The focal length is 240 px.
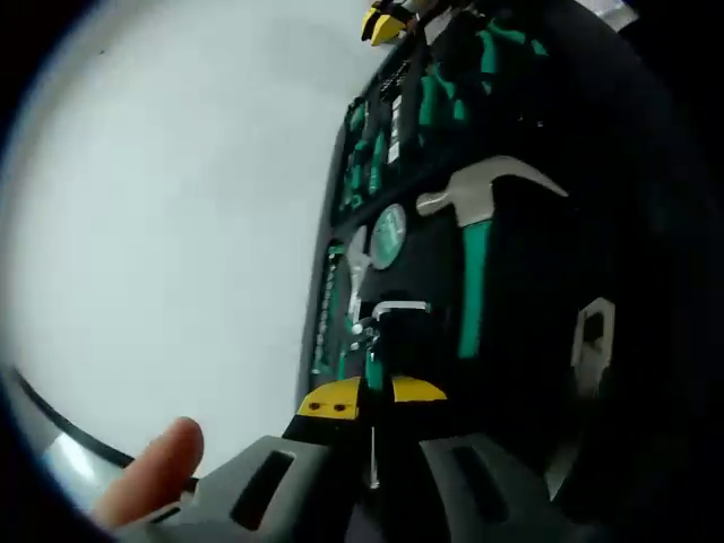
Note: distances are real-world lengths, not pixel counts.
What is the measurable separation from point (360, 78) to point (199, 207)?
76.6 centimetres

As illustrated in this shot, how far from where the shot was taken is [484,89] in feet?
0.356

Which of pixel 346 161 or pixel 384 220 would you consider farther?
pixel 346 161

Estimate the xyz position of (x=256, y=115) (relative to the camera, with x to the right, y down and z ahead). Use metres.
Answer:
(-0.339, -0.475, 0.562)

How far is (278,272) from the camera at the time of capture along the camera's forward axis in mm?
586

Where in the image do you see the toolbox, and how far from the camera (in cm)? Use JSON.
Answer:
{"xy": [532, 294], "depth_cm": 7.8}

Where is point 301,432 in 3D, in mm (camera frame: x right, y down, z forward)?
(-21, 52, 63)

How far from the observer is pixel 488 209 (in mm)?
106

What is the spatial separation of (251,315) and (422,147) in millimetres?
544

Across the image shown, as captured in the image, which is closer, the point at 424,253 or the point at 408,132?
the point at 424,253

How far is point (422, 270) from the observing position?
14.6 cm

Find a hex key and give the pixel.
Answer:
[403,306]

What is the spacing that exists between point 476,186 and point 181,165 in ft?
2.344

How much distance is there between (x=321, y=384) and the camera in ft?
0.908

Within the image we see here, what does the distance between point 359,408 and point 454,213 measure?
11.3cm

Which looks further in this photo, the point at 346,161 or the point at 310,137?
the point at 310,137

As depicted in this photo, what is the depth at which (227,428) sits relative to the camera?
0.475 meters

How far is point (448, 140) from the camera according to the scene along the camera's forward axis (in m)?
0.142

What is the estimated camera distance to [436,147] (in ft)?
0.509
